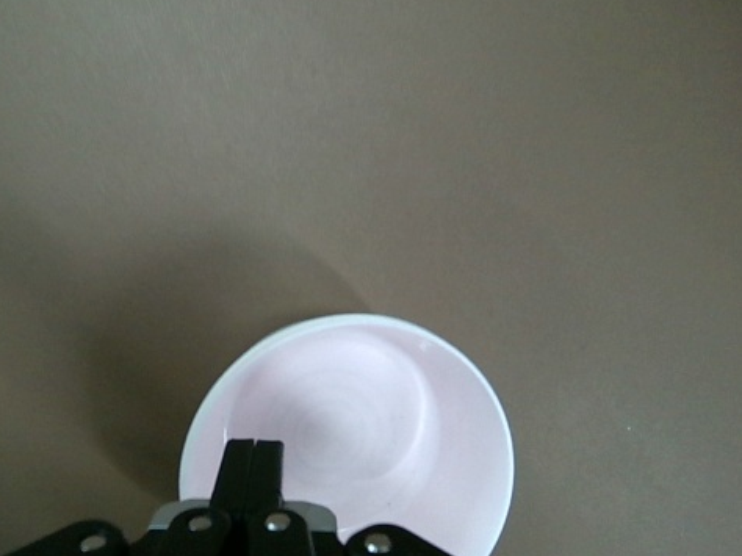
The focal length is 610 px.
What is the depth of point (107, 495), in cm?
25.2
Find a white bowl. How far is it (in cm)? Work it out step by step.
Position in the image: (392, 428)
Edge pixels: (212, 388), (512, 465)
Size in the image = √((512 − 212)² + (465 − 388)²) = 310 px
Physical size ≈ 11.5 cm
Depth = focal length × physical size / size in the image = 610 × 11.5 / 310 = 22.6 cm
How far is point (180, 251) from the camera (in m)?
0.243
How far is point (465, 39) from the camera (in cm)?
24.7
